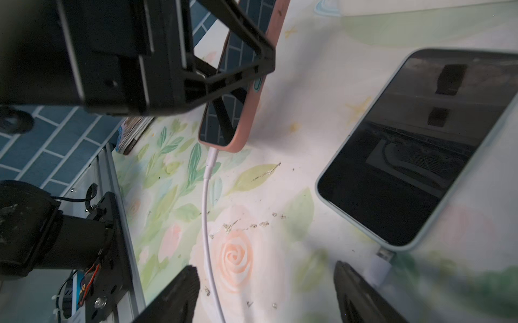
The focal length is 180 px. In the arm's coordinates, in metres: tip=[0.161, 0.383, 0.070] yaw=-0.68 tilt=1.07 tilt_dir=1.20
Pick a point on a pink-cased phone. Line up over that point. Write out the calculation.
Pink-cased phone: pixel (238, 141)
Going straight down, the gripper lands at: (299, 275)
Error right in the image ≈ -0.024 m
Error up in the image ≈ 0.089 m
Image right, in the arm's axes = (cos(yaw), sin(yaw)) = (cos(-0.68), sin(-0.68)) = (0.778, -0.629)
Image up, in the arm's axes = (-sin(yaw), cos(yaw)) = (0.629, 0.778)
Move = error right × image right + error up × image up = -0.024 × (0.778, -0.629) + 0.089 × (0.629, 0.778) = (0.037, 0.084) m
Target = tip + move = (0.161, 0.383) + (0.037, 0.084) = (0.198, 0.467) m
Distance to move = √(0.037² + 0.084²) = 0.092 m
Lined up before moving (within 0.02 m)? 0.092 ≥ 0.02, so no
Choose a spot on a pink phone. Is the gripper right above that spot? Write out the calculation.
Pink phone: pixel (224, 132)
Going straight down, the gripper lands at: (299, 275)
Error right in the image ≈ -0.036 m
Error up in the image ≈ 0.099 m
Image right, in the arm's axes = (cos(yaw), sin(yaw)) = (cos(-0.68), sin(-0.68)) = (0.778, -0.629)
Image up, in the arm's axes = (-sin(yaw), cos(yaw)) = (0.629, 0.778)
Move = error right × image right + error up × image up = -0.036 × (0.778, -0.629) + 0.099 × (0.629, 0.778) = (0.034, 0.100) m
Target = tip + move = (0.161, 0.383) + (0.034, 0.100) = (0.195, 0.483) m
Distance to move = √(0.034² + 0.100²) = 0.106 m
Lined up (within 0.02 m)? 0.106 ≥ 0.02, so no
